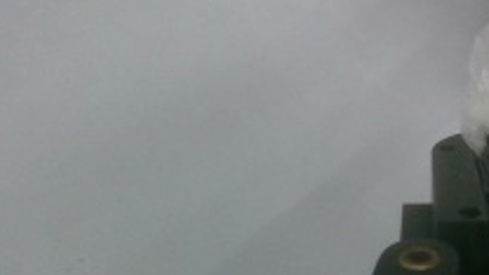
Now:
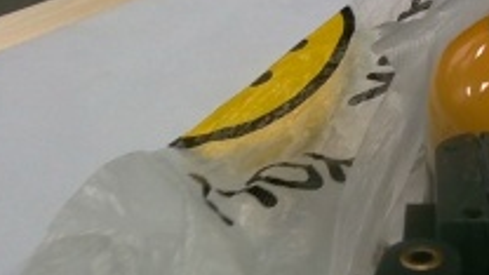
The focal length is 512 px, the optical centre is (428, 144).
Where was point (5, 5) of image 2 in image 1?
out of view
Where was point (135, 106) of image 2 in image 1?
out of view
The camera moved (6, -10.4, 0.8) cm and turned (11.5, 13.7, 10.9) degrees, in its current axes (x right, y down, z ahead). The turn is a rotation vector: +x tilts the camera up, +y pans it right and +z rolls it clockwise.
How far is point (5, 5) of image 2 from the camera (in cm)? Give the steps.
In image 1: out of view, so can't triangulate
Depth by eye ≈ 142.8 cm
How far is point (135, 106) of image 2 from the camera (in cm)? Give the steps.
In image 1: out of view, so can't triangulate
Depth by eye ≈ 28.5 cm
